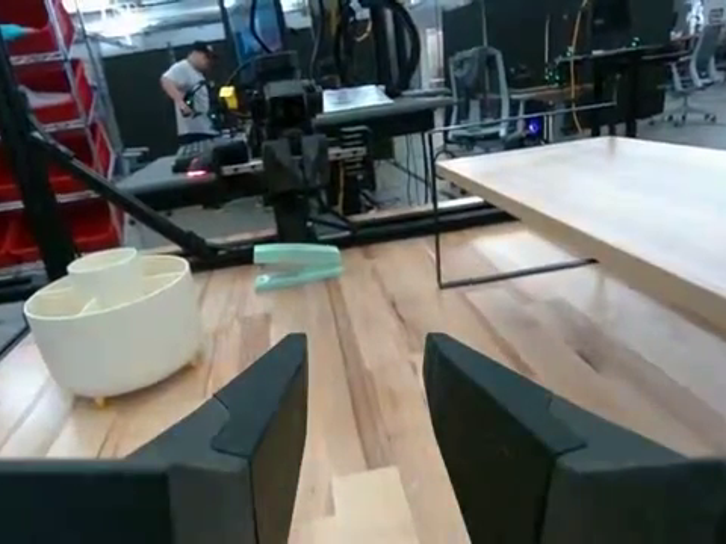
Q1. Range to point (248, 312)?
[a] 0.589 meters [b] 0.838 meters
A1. [a]

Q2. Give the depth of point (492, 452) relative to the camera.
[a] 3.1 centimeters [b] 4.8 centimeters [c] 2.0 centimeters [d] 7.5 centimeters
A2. [d]

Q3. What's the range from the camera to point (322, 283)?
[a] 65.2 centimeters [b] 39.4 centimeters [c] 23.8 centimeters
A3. [a]

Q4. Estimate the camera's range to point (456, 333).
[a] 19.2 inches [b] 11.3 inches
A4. [a]

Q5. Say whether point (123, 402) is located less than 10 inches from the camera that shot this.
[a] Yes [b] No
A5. [b]

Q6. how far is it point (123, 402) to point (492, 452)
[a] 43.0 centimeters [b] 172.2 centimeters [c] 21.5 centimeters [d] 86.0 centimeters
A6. [a]

